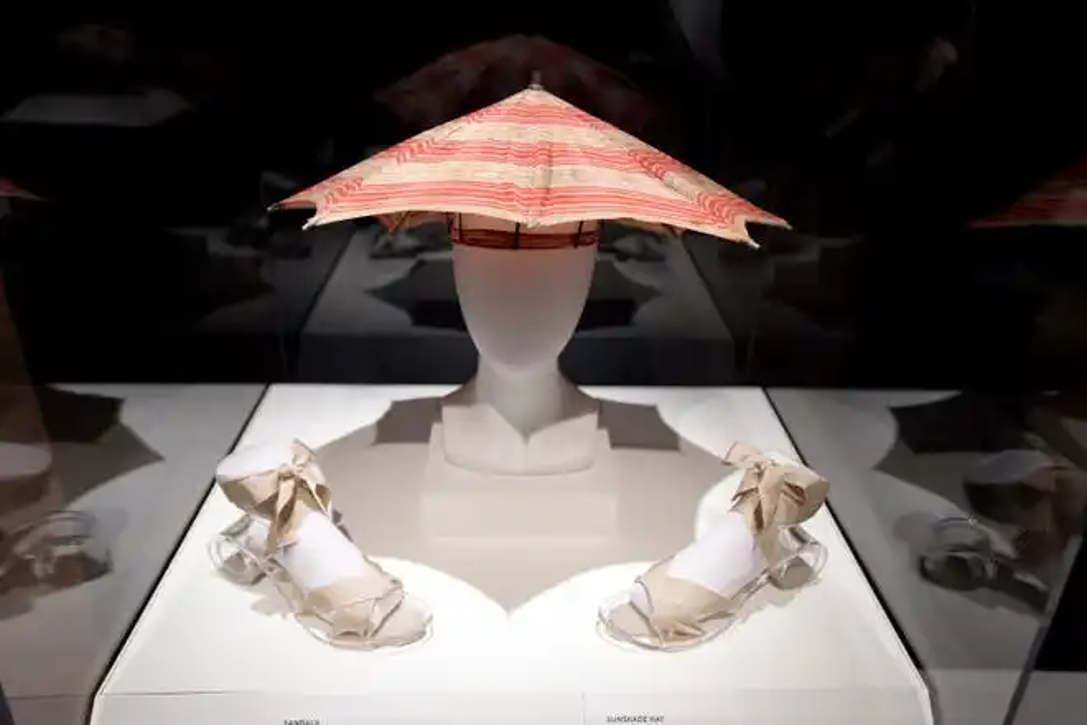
Side to side, the width of the white mannequin head is about 0.16 m.
Measured from the camera, the white mannequin head is 1.73 m away.
To fit around the beige ribbon bow near (284, 496), the fingers should spread 0.08 m.
The range from the camera to the striped sunshade hat near (531, 182) is 1.55 m.
End to end, the beige sandal near (771, 539) spans about 0.26 m.
The real-world length of the striped sunshade hat near (531, 182) comes to approximately 0.50 m.
